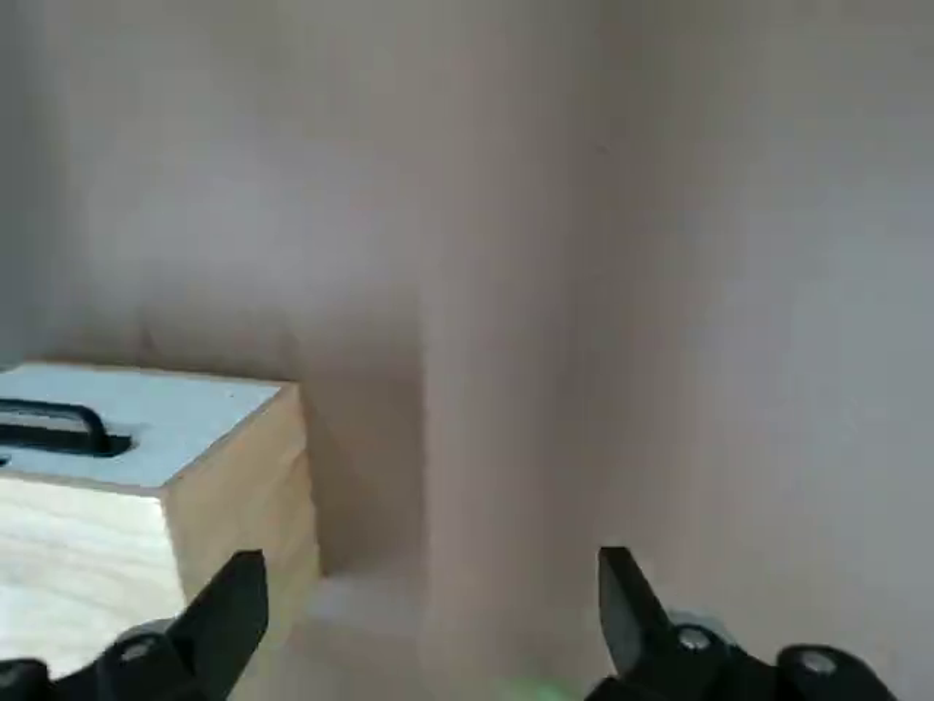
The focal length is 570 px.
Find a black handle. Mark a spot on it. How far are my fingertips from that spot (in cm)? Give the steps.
Where the fingertips would meet: at (438, 551), depth ≈ 15.6 cm
Black handle: at (89, 441), depth ≈ 45.6 cm
Forward = object depth - fingertip depth = 45.6 - 15.6 = 30.0 cm
Right of the fingertips ≈ -30.0 cm
Down from the fingertips ≈ 1.8 cm
Straight-line distance = √(forward² + right² + down²) = √(30.0² + (-30.0)² + 1.8²) = 42.5 cm
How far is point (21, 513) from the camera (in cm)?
43.3
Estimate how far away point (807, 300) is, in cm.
46.2
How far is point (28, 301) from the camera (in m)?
0.626
